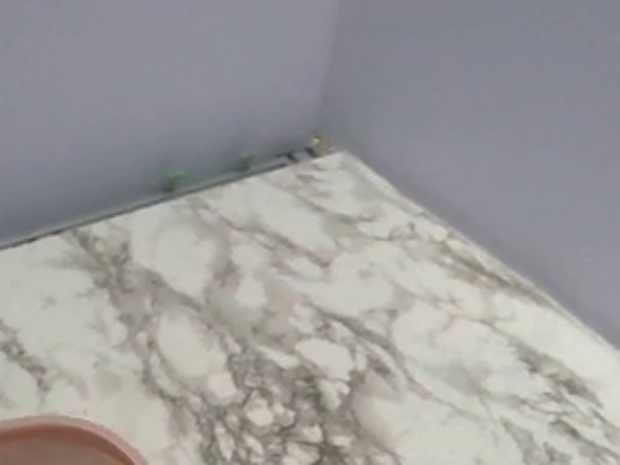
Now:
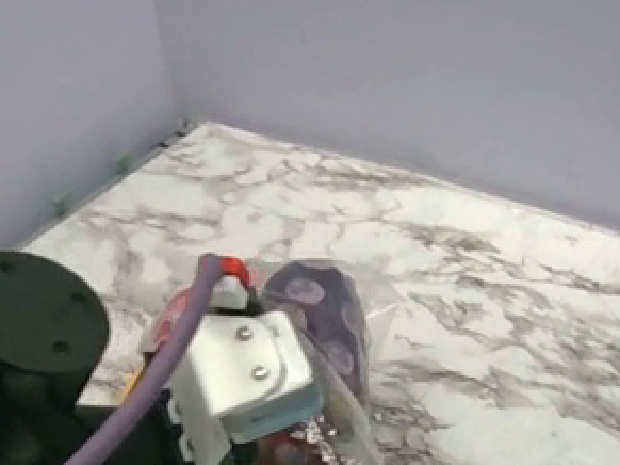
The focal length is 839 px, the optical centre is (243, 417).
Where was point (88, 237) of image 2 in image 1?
[191, 229]
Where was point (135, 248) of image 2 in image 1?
[237, 260]
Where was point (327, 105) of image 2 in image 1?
[474, 186]
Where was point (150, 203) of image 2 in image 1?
[264, 217]
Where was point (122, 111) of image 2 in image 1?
[265, 110]
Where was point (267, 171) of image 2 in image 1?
[390, 228]
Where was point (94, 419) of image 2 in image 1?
moved
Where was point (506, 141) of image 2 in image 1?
out of view
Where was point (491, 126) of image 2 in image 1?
out of view
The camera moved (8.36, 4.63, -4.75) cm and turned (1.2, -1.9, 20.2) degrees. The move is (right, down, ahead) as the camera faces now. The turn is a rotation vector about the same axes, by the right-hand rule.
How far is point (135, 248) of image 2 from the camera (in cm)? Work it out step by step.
Match in image 1: (237, 260)
Lens distortion: small
With the camera's turn undone = (237, 260) rotated by (-1.2, 1.9, -20.2) degrees = (214, 285)
Disparity in x = 214 - 135 = 79 px
Pixels from centre = 214 - 243 = -29 px
Depth = (focal length × move right - pixels from centre × move ahead) / disparity = (839 × 8.36 - (-29) × (-4.75)) / 79 = (7014.04 - 137.75) / 79 = 6876.29 / 79 = 87.0 cm
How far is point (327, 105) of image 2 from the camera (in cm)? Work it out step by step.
Match in image 1: (474, 186)
Lens distortion: small
With the camera's turn undone = (474, 186) rotated by (-1.2, 1.9, -20.2) degrees = (411, 132)
Disparity in x = 411 - 327 = 84 px
Pixels from centre = 411 - 243 = 168 px
Depth = (focal length × move right - pixels from centre × move ahead) / disparity = (839 × 8.36 - 168 × (-4.75)) / 84 = (7014.04 - (-798)) / 84 = 7812.04 / 84 = 93.0 cm
